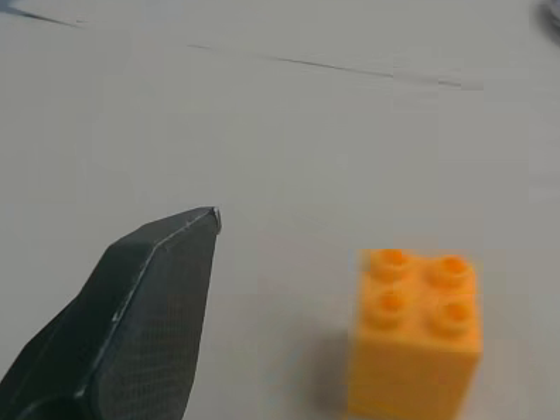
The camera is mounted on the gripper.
Query: Which has the larger distance to the camera, the spot at (170, 398) or the spot at (345, 368)?
Result: spot at (345, 368)
Query: For this image, is the camera closer to the spot at (391, 314) or not, when compared with the spot at (269, 77)? Yes or no?
Result: Yes.
Query: Range to the spot at (444, 259)? (in cm)
Result: 14.0
Query: Give an estimate of the distance between the spot at (170, 398) and the spot at (440, 262). (in cm)
Result: 8.5
Query: What's the distance to the spot at (440, 262) from the camera position? (in cm)
Result: 14.0
